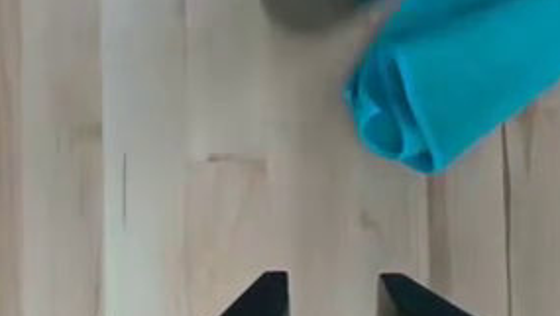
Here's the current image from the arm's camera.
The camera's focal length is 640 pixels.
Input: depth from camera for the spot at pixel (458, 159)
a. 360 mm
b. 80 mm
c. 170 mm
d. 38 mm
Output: a
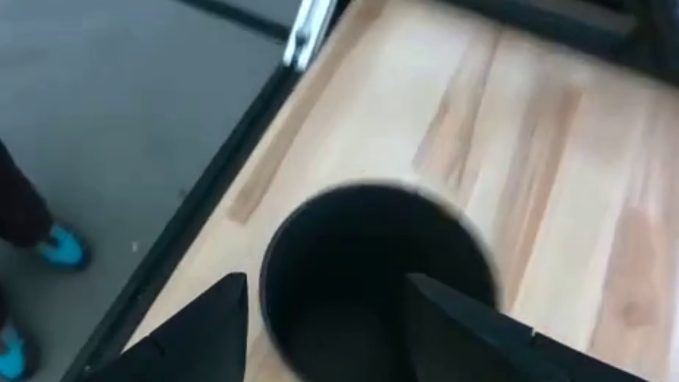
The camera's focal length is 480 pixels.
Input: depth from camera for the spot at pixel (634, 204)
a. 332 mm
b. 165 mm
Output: a
